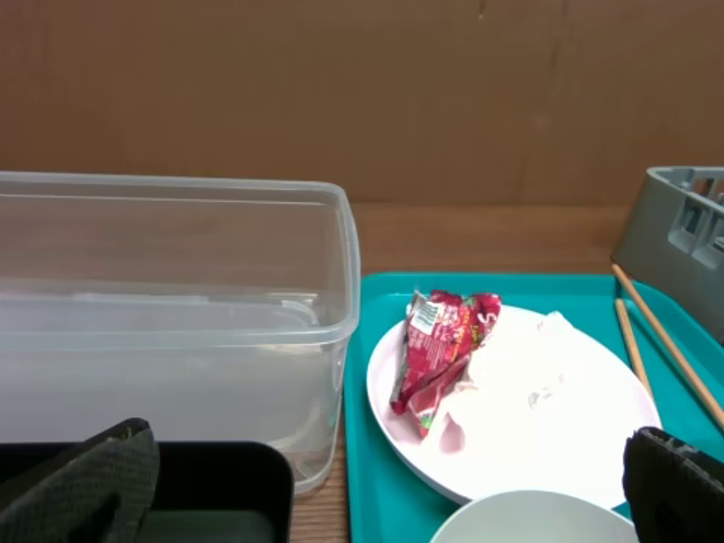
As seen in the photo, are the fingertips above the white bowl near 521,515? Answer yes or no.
Yes
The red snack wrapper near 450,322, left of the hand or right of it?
Right
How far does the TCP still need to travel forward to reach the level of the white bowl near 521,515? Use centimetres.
7.7cm
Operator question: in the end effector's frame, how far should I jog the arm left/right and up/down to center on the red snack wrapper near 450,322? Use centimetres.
Right by 4.1cm; down by 11.6cm
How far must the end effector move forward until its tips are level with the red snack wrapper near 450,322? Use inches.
9.2in
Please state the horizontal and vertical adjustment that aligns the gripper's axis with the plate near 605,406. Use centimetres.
Right by 14.4cm; down by 15.4cm
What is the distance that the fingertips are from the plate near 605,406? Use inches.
11.1in
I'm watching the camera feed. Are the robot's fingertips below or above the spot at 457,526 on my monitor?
Above
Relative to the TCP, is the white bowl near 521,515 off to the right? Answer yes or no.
Yes
